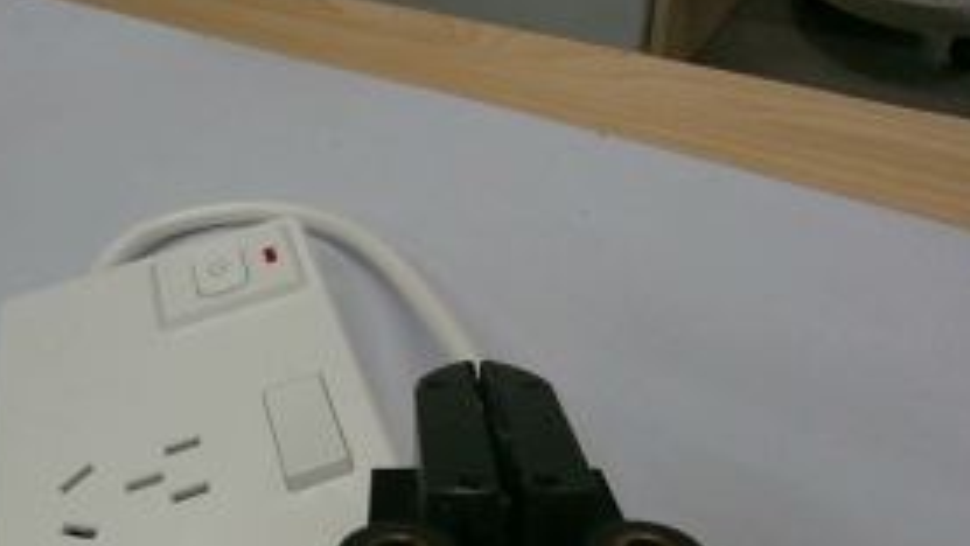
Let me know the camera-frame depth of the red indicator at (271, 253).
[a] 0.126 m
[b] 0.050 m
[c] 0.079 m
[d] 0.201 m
[d] 0.201 m
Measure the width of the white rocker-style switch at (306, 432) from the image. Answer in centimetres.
1.3 cm
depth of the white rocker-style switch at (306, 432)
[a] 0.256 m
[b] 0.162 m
[b] 0.162 m
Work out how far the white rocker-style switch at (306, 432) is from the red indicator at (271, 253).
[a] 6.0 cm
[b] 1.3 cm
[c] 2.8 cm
[a] 6.0 cm
